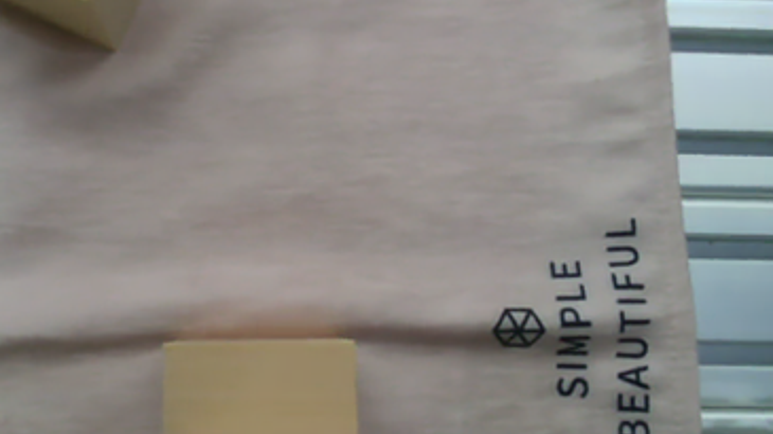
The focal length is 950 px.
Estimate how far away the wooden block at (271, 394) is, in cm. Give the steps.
Real size ≈ 5.9 cm
Opposite edges: (164, 394), (354, 394)
Size in pixels = 354 - 164 = 190 px
Depth = focal length · real size / size in pixels = 950 · 5.9 / 190 = 29.5 cm
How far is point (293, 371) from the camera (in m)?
0.296
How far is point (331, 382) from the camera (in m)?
0.296
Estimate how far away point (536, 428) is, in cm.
35.3
